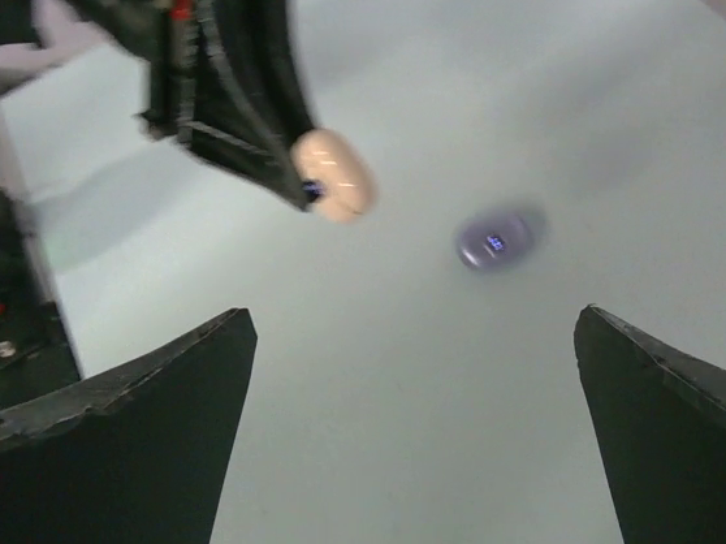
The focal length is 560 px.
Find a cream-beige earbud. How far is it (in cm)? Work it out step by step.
Position in the image: (328, 164)
Opposite edges: (316, 129), (353, 221)
Apparent size = sqrt((353 - 316)**2 + (221 - 129)**2) = 99 px
Physical size ~ 5.5 cm
Depth = focal length * physical size / apparent size = 560 * 5.5 / 99 = 31.1 cm
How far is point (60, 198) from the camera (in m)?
0.589
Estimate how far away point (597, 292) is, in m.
0.466
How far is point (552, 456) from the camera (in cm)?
42.3
